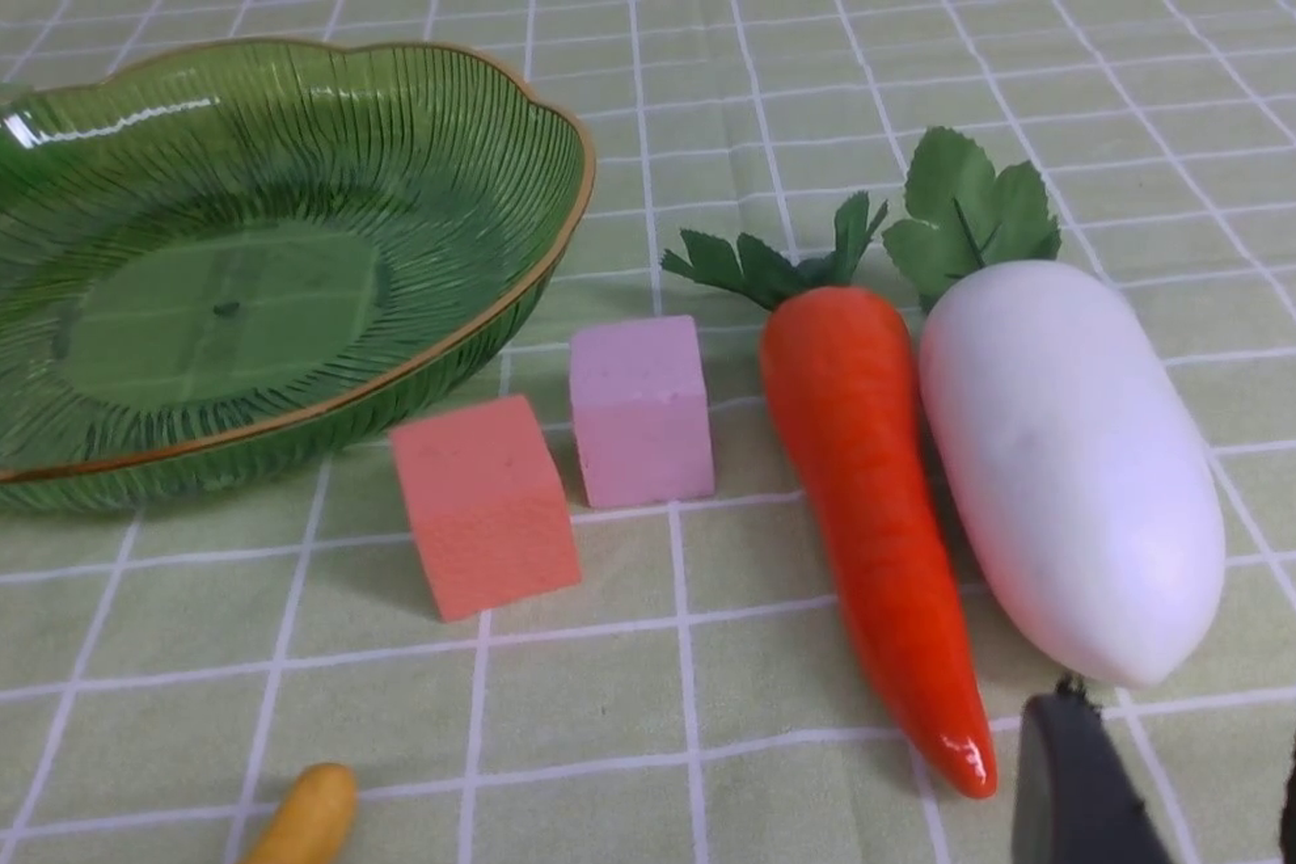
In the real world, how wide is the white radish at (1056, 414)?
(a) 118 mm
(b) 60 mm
b
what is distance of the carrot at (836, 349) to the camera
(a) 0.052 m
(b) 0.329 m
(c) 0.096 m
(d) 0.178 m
b
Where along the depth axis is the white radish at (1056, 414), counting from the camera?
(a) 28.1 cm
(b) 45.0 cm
a
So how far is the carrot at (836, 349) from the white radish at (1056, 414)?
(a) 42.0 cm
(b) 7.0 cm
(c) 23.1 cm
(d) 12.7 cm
b
